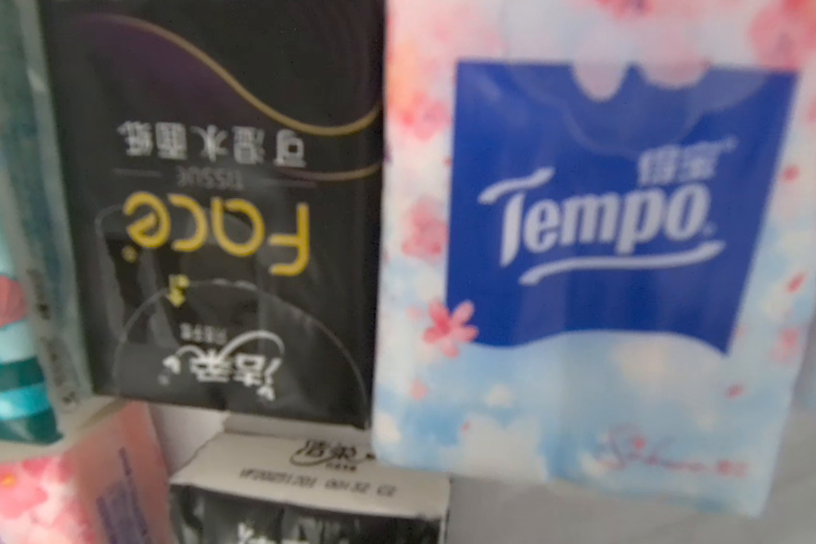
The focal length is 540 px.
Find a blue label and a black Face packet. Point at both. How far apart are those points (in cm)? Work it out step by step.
Blue label: at (609, 198), depth ≈ 5.7 cm
Black Face packet: at (212, 17), depth ≈ 6.5 cm
Gap in the image plane ≈ 5.1 cm
Depth gap = 6.5 - 5.7 = 0.8 cm
Distance = sqrt(gap in the image plane^2 + depth gap^2) = sqrt(5.1^2 + 0.8^2) = 5.2 cm
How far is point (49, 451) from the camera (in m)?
0.085
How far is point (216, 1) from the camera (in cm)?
6.5
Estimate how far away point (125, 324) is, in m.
0.079
